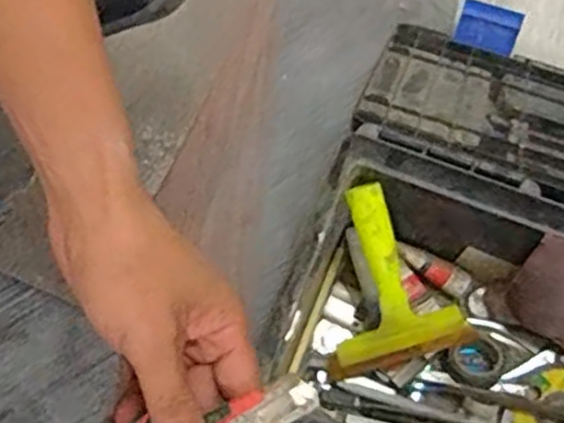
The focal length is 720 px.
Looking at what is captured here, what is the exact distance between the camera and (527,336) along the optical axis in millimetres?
600

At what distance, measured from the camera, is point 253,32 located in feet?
2.29

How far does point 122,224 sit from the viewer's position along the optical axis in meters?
0.34

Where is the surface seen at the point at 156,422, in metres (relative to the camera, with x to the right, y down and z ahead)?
(-0.060, 0.101, 0.339)

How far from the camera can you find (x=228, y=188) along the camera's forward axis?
64.9 centimetres

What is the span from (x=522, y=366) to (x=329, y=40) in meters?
0.34

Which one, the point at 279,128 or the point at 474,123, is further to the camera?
the point at 279,128

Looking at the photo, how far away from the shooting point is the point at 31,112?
1.138ft

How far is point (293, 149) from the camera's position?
656 millimetres

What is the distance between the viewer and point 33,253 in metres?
0.62

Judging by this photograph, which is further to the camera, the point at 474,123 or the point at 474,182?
the point at 474,123

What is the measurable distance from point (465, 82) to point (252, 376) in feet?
1.21

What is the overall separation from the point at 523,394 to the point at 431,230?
0.501 feet

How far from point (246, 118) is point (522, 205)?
0.28 m

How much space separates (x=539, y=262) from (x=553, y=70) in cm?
23.2

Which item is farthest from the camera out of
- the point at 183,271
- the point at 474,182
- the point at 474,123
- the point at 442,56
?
the point at 442,56

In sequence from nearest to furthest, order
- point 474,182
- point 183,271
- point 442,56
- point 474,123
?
point 183,271 → point 474,182 → point 474,123 → point 442,56

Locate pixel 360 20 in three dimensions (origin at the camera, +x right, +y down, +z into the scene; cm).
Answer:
(7.7, -18.4, 70.6)

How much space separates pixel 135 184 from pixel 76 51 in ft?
0.22

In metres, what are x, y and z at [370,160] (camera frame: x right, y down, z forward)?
(0.063, -0.036, 0.513)

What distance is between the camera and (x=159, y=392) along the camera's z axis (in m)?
0.34

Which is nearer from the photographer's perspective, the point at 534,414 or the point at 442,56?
the point at 534,414

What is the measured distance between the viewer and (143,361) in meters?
0.33
